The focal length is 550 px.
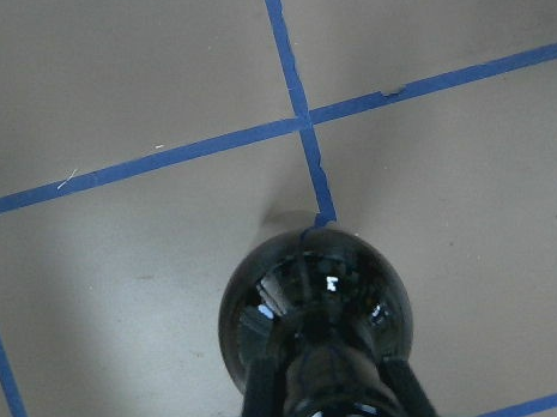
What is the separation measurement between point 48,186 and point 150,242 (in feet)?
0.250

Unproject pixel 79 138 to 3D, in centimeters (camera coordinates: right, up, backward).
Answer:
(-13.1, 4.6, -36.6)

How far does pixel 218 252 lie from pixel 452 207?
0.532 ft

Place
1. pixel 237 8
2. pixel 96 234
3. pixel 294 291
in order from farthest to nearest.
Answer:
pixel 96 234 > pixel 237 8 > pixel 294 291

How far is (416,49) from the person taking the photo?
1.176 ft

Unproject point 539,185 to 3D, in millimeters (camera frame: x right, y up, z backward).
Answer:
(179, 16, -374)

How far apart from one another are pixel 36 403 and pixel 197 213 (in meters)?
0.175

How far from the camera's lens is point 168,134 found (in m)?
0.366

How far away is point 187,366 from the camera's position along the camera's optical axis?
1.285 ft

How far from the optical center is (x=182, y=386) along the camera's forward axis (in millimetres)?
394

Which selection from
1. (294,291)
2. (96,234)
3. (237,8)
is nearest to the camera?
(294,291)

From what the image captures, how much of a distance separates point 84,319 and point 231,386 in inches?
4.40

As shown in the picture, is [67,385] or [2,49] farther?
[67,385]

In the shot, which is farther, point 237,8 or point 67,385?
point 67,385

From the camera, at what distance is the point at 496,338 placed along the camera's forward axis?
1.284ft

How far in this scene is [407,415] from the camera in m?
0.127

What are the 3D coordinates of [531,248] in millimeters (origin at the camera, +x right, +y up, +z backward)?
(175, -28, -381)

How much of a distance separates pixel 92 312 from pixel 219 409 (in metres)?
0.112

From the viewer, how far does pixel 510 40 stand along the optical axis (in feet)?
1.175

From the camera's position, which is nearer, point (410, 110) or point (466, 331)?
point (410, 110)

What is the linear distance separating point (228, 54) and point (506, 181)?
0.206 m

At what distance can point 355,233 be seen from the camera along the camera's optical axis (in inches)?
14.86

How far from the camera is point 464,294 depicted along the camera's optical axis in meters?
0.386
